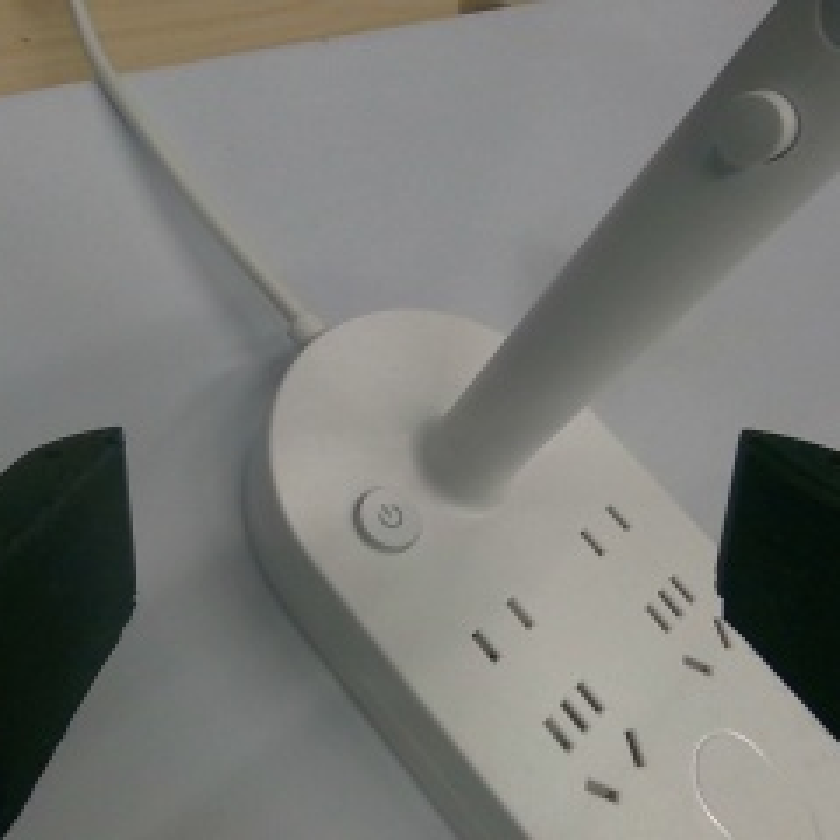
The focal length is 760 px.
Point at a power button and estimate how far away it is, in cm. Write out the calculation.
Location: (390, 519)
Endpoints: (361, 496), (410, 545)
Size in the image = sqrt((410 - 361)**2 + (545 - 496)**2) = 69 px
Real size ~ 1.6 cm
Distance = focal length * real size / size in the image = 760 * 1.6 / 69 = 17.6 cm
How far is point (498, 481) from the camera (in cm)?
17.8
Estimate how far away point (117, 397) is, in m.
0.205
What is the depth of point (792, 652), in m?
0.088
